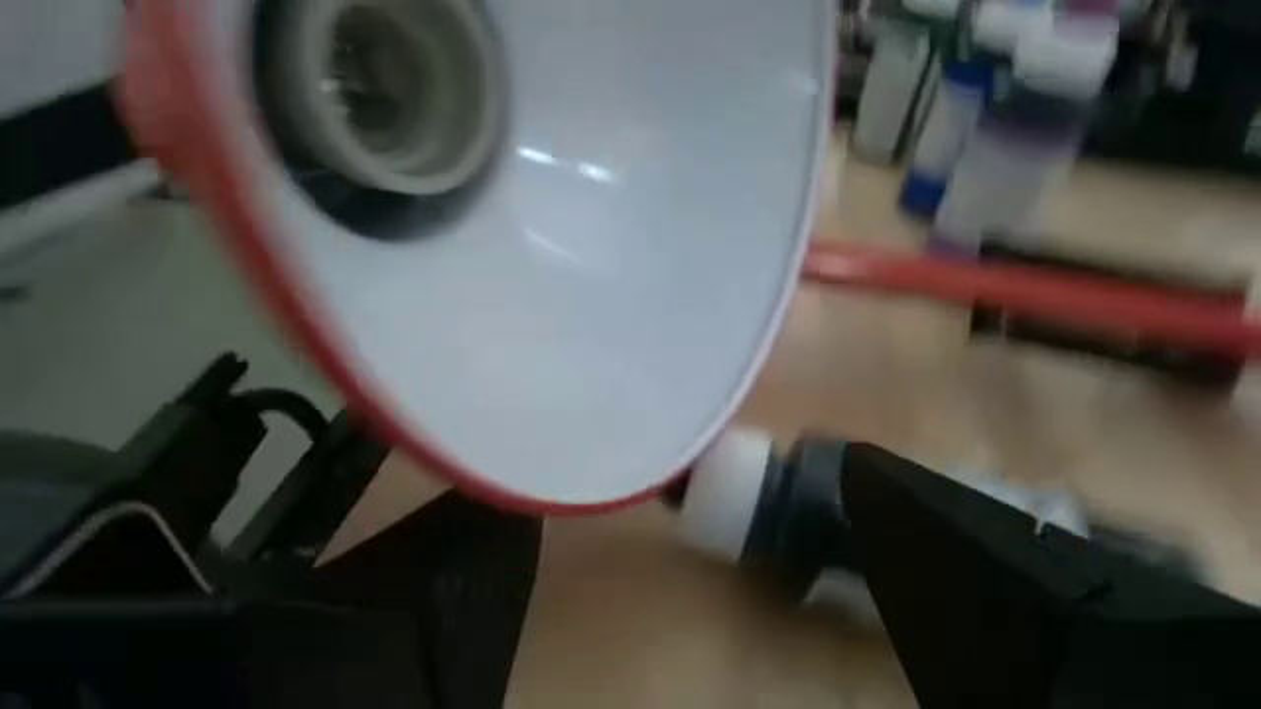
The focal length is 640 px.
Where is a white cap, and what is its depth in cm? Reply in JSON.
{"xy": [730, 513], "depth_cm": 11.9}
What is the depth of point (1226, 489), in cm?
17.6
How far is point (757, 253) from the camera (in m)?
0.111
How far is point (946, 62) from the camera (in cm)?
29.3
